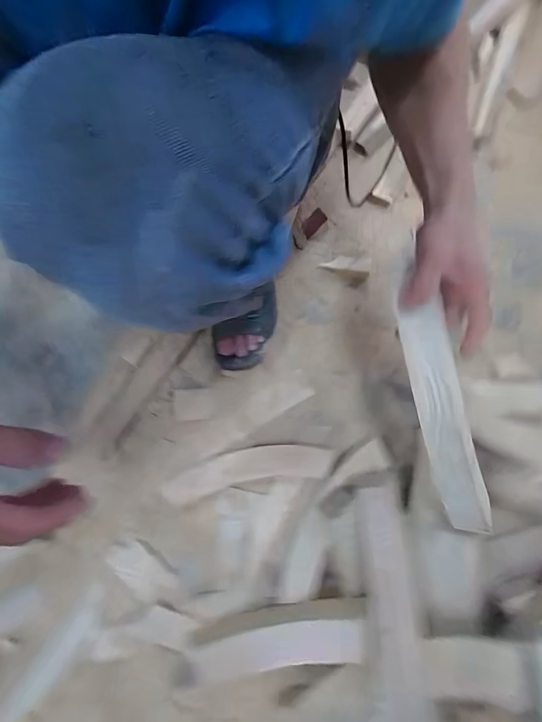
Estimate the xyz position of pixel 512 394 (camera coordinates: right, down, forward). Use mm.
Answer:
(405, 56, 517)

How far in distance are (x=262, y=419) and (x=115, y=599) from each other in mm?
334

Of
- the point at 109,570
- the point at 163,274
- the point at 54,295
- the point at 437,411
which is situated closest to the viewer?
the point at 163,274

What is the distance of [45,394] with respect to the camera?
1.719 ft

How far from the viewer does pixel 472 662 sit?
0.32 meters

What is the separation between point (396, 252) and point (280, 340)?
289mm

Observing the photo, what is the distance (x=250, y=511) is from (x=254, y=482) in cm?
4.3

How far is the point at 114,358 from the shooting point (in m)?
0.54

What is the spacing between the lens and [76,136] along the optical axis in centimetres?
10.8

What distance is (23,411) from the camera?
1.655 feet

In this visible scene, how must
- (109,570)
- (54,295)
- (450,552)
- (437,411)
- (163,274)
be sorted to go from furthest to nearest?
(54,295), (109,570), (450,552), (437,411), (163,274)

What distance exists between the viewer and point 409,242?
1.963 feet

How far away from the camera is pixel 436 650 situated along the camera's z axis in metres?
0.34

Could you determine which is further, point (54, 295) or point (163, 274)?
point (54, 295)

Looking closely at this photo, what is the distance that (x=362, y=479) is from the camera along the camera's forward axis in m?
0.44

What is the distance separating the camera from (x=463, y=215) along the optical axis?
0.960 feet

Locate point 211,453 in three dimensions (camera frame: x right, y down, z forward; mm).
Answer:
(-95, 149, 495)

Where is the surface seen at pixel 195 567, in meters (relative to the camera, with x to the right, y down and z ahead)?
(-0.110, 0.301, 0.449)

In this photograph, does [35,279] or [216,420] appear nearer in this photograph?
[216,420]

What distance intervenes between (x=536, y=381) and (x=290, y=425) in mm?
431

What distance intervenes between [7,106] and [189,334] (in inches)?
17.04

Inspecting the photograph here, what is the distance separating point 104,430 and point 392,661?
48.1cm
